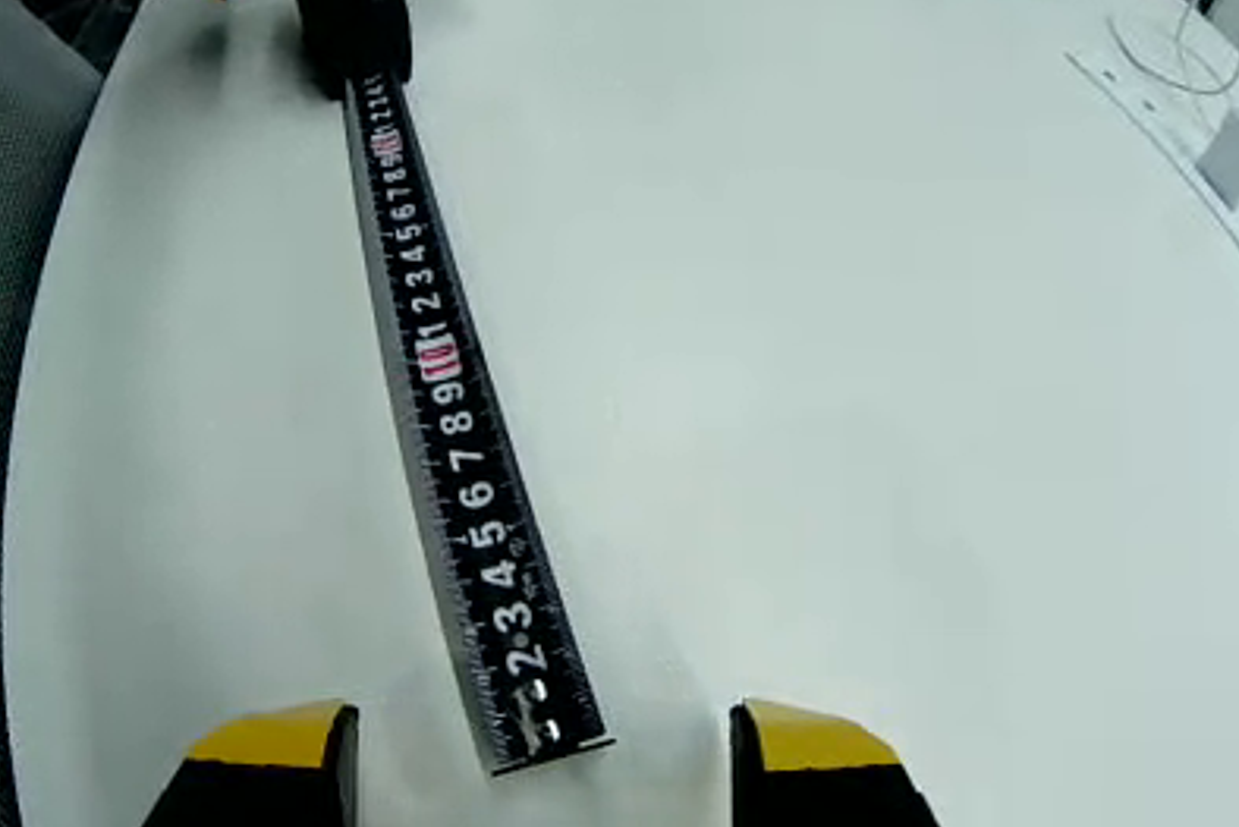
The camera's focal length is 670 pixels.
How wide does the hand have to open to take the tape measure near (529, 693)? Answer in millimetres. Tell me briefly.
Measured across, the tape measure near (529, 693) comes to 26 mm.
